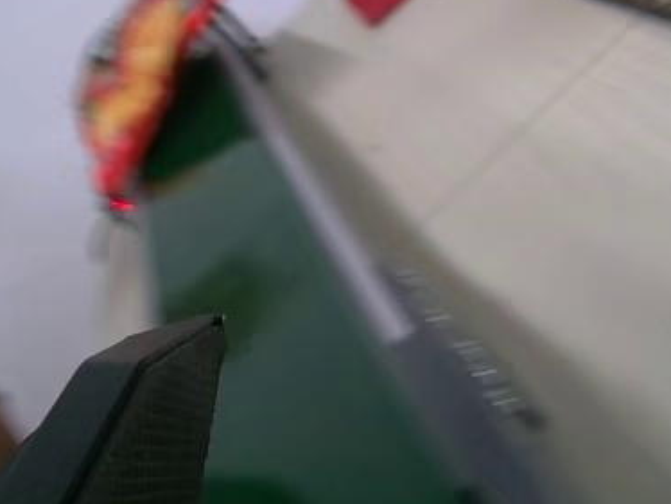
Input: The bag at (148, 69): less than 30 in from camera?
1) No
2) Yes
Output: 2
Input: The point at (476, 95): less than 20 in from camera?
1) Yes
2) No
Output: 1
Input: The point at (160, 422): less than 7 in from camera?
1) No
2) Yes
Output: 2
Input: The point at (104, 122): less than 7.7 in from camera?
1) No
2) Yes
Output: 1
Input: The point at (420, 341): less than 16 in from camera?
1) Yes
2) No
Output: 1
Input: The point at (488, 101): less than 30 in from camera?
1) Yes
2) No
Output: 1
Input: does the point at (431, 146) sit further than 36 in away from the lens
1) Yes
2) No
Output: 2
